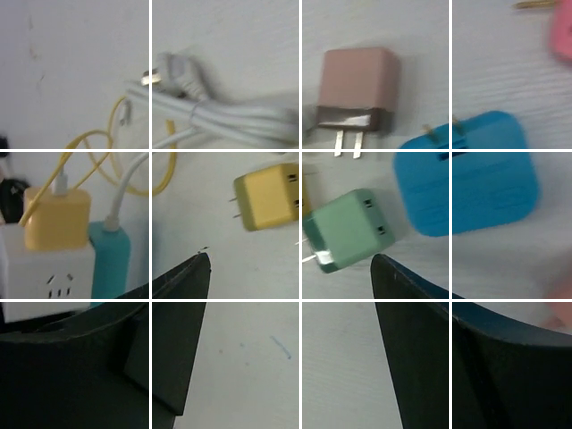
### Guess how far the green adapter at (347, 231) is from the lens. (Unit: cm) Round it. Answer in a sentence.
The green adapter at (347, 231) appears at a camera distance of 21 centimetres.

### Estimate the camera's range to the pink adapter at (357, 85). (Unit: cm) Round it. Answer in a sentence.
Along the camera's viewing axis, the pink adapter at (357, 85) is 20 centimetres out.

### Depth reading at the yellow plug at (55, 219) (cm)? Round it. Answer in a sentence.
The distance from the camera to the yellow plug at (55, 219) comes out to 26 centimetres.

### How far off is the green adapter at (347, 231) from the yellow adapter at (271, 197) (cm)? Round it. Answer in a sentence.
In the real scene, the yellow adapter at (271, 197) and the green adapter at (347, 231) are separated by 6 centimetres, point to point.

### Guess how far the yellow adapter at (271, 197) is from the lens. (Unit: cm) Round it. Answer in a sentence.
The estimated depth of the yellow adapter at (271, 197) from the camera is 24 centimetres.

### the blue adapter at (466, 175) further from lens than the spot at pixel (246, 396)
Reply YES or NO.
NO

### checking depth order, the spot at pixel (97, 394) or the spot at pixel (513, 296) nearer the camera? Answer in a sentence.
Depth-wise, of the spot at pixel (97, 394) and the spot at pixel (513, 296), the nearer is the spot at pixel (97, 394).

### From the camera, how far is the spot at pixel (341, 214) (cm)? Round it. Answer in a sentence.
The camera sees the spot at pixel (341, 214) at a depth of 21 centimetres.

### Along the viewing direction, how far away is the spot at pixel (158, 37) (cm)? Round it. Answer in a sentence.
Along the camera's viewing axis, the spot at pixel (158, 37) is 31 centimetres out.

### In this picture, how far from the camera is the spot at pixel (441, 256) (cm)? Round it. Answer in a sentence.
Relative to the camera, the spot at pixel (441, 256) sits at a depth of 21 centimetres.

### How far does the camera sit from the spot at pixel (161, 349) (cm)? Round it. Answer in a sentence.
The distance from the camera to the spot at pixel (161, 349) is 9 centimetres.

